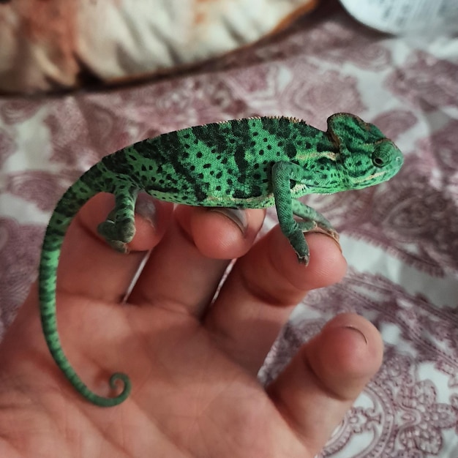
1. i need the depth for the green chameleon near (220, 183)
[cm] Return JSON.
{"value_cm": 19.4}
